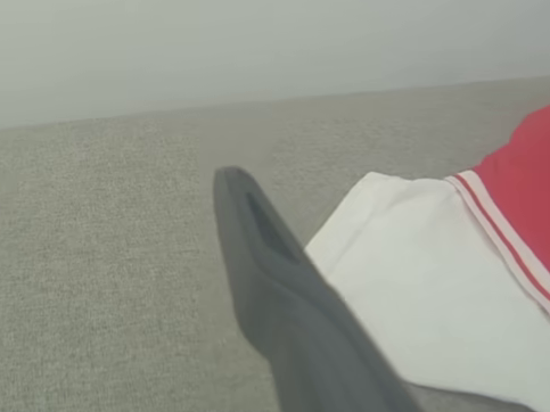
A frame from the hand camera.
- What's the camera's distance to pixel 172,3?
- 21.8 in.
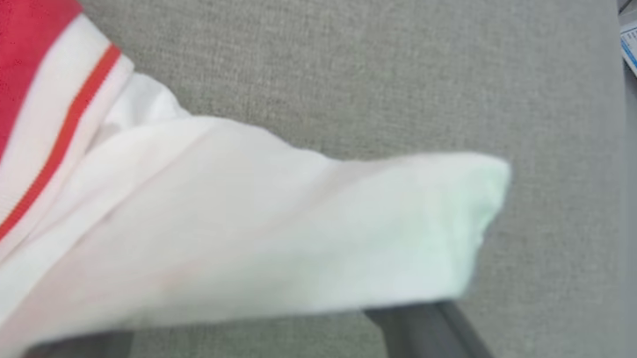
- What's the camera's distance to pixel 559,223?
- 8.1 in.
